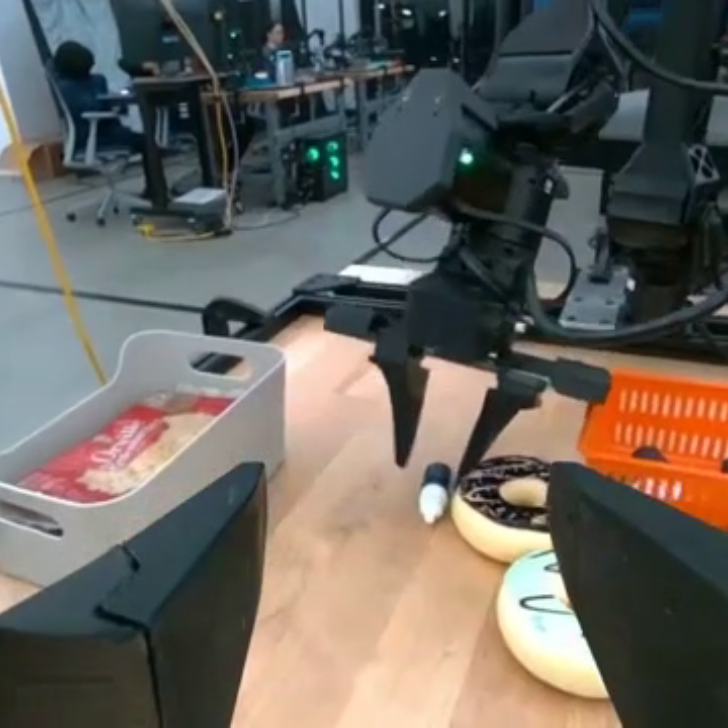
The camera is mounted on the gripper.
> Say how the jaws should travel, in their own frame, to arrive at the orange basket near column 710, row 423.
23.6 cm to the right; 12.8 cm down; 30.5 cm forward.
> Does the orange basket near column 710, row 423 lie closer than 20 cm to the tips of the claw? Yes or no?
No.
